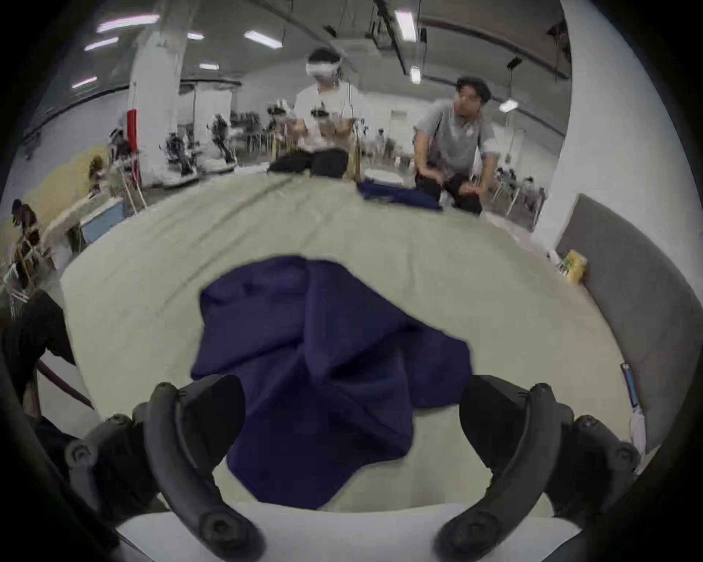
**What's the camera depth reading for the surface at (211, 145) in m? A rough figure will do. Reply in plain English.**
Depth: 2.65 metres.

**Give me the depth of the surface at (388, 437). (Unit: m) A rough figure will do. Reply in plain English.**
Roughly 0.12 metres.

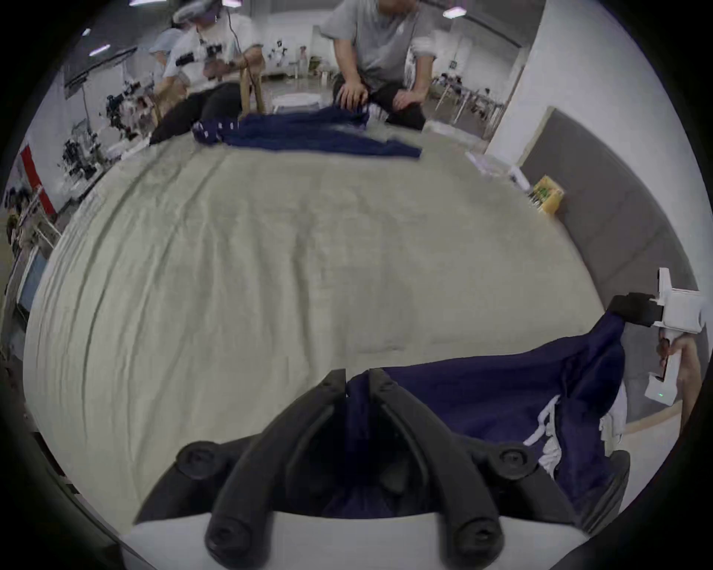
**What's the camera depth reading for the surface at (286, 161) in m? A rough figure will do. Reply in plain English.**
Depth: 0.39 metres.

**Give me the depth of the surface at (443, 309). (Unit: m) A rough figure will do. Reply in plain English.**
Roughly 0.26 metres.

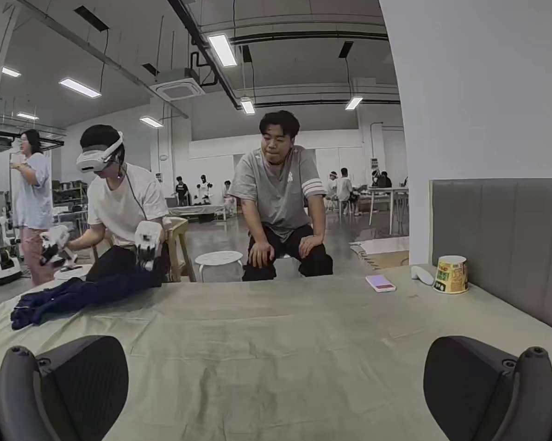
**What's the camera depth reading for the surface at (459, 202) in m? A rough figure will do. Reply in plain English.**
Depth: 0.84 metres.

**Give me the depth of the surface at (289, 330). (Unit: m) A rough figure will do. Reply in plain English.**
Roughly 0.66 metres.

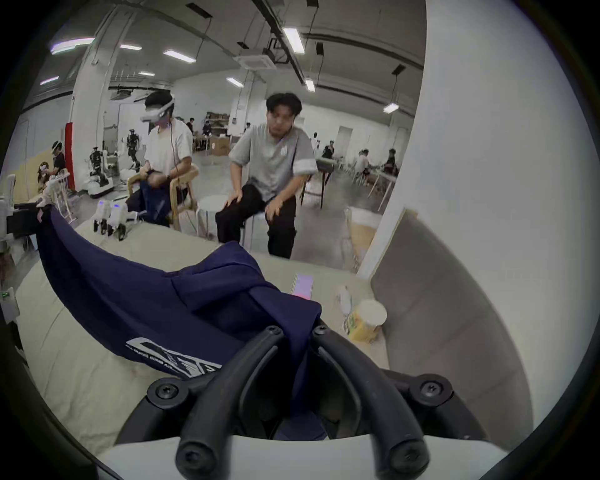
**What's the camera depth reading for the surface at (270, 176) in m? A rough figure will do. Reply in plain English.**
Depth: 1.02 metres.

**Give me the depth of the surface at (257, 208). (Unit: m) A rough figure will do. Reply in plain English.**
Roughly 1.13 metres.

